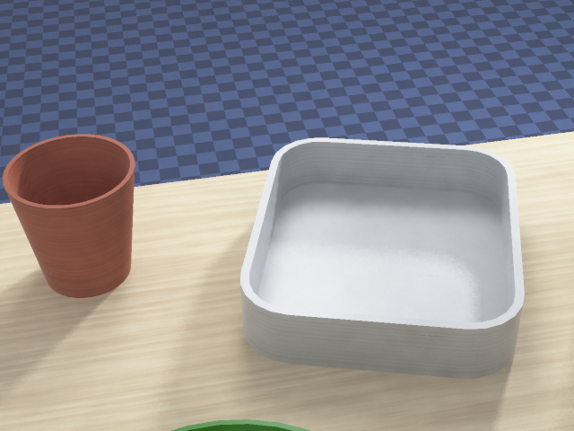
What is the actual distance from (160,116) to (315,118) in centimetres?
34.2

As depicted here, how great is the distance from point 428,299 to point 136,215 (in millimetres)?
223

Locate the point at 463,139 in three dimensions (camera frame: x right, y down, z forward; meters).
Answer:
(0.369, -0.159, 2.034)

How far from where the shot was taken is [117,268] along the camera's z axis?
0.629 meters

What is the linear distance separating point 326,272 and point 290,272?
2.4cm

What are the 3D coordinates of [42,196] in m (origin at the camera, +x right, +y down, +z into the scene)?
(-0.162, -0.013, 0.642)

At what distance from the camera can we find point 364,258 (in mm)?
653

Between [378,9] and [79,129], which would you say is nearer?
[79,129]

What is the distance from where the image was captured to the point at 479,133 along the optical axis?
205.2 cm

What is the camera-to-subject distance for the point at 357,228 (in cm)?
67.9

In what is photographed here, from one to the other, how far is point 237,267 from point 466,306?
6.08 inches

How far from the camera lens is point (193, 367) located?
0.581 meters

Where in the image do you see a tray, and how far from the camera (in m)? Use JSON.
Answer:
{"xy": [386, 259], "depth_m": 0.652}

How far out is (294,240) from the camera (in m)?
0.671

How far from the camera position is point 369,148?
700 millimetres

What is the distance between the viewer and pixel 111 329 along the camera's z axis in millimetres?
609

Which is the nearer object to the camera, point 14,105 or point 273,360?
point 273,360
